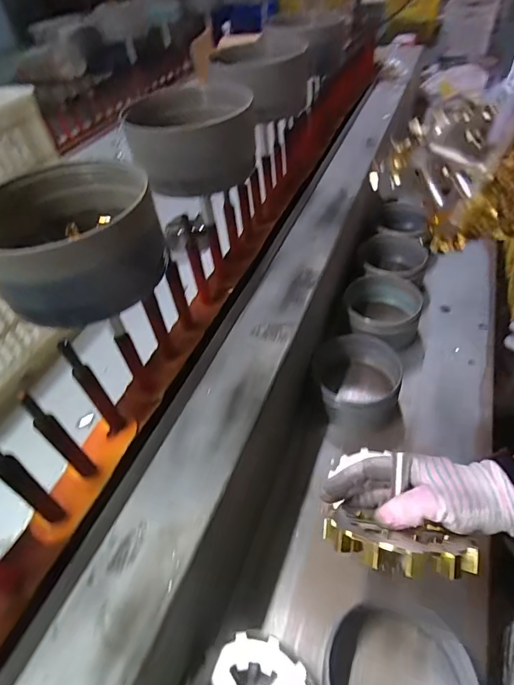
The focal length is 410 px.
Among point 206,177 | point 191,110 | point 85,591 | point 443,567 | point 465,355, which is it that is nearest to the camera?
point 443,567

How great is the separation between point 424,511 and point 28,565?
33.3cm

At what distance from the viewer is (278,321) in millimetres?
559

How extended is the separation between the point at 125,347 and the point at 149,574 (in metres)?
0.207

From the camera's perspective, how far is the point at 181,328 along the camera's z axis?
514 millimetres

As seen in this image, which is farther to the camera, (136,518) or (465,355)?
(465,355)

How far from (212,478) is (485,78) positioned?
194.3 centimetres

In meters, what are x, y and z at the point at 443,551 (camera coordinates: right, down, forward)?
(0.143, 0.160, 0.314)

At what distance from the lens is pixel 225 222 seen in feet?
1.905

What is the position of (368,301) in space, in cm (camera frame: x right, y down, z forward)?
(22.7, -8.2, 83.4)

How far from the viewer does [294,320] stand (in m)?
0.561

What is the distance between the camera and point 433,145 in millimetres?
488

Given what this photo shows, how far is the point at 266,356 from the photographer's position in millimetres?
520

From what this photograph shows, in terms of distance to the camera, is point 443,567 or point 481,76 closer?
point 443,567

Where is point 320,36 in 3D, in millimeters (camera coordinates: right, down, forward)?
(108, -525, 704)

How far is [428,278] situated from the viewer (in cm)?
87.6

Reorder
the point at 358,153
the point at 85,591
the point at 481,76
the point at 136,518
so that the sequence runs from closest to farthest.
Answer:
the point at 85,591
the point at 136,518
the point at 358,153
the point at 481,76

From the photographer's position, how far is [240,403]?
0.461 meters

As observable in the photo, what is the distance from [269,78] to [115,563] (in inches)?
23.52

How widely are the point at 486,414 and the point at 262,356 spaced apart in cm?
40.0

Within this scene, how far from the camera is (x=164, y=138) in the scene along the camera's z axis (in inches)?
14.79

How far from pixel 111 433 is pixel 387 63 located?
5.618 feet

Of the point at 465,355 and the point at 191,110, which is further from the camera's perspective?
the point at 465,355
